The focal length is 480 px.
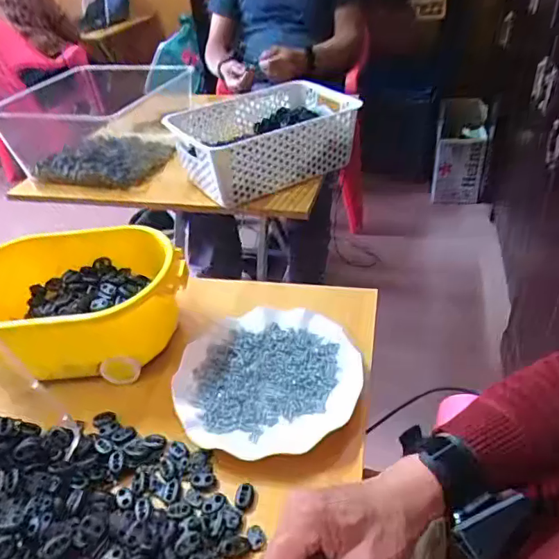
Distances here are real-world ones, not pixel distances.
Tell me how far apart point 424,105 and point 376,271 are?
25.00 inches

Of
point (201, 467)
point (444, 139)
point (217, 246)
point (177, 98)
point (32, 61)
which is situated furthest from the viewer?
point (32, 61)

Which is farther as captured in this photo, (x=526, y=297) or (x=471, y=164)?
(x=471, y=164)

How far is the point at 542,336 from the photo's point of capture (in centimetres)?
100.4

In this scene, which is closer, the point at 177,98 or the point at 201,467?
the point at 201,467

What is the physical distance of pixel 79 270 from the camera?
594 millimetres

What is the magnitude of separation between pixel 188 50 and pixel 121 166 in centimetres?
93.6

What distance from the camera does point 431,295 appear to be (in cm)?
126.2

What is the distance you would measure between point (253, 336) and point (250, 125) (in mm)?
555

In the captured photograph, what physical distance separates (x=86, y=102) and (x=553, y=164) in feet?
4.71

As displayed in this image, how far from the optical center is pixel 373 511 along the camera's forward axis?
31.5cm

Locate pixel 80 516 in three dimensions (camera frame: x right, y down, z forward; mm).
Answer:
(-161, 192, 390)

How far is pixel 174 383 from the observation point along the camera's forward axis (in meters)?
0.48

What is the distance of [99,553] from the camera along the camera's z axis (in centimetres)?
37.1

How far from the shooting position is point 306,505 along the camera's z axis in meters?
0.31

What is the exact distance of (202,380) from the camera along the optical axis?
48.6cm

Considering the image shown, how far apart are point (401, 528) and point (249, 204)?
0.59m

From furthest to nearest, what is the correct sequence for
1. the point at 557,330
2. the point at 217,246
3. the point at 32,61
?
the point at 32,61 > the point at 217,246 > the point at 557,330

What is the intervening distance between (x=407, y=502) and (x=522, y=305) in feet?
2.68

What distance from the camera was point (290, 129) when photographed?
2.555 feet

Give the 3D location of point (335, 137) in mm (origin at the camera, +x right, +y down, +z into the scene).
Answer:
(97, -247, 841)

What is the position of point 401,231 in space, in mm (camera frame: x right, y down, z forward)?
(442, -171, 1740)

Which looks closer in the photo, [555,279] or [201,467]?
[201,467]
